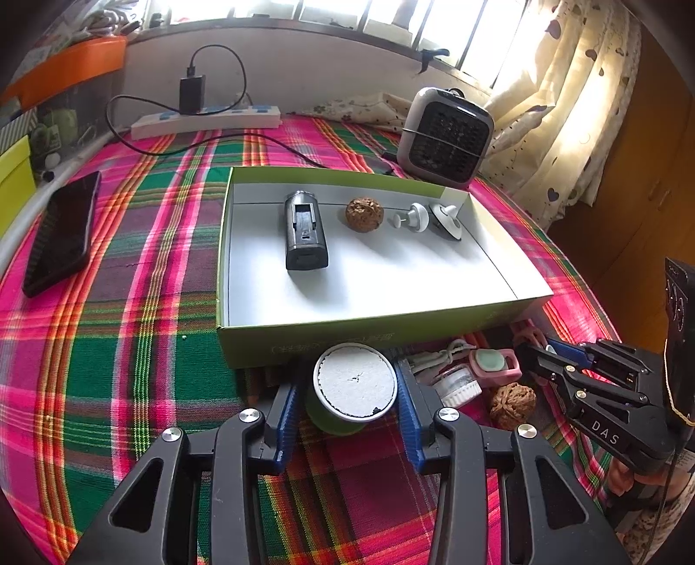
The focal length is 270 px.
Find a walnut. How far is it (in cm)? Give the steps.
Position in the image: (364, 213)
Edges: (344, 217), (383, 212)
Size in pixels = sqrt((383 - 344)^2 + (217 - 212)^2) = 39 px
Real size ≈ 3.0 cm
Distance = focal length * real size / size in pixels = 270 * 3.0 / 39 = 20.8 cm
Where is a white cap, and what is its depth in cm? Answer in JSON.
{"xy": [447, 217], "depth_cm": 22.9}
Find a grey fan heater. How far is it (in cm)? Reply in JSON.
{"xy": [445, 137], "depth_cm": 28.7}
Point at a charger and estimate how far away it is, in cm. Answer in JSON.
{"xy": [192, 94], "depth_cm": 27.3}
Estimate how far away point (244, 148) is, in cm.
27.8
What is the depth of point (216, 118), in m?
0.309
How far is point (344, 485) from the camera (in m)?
0.097
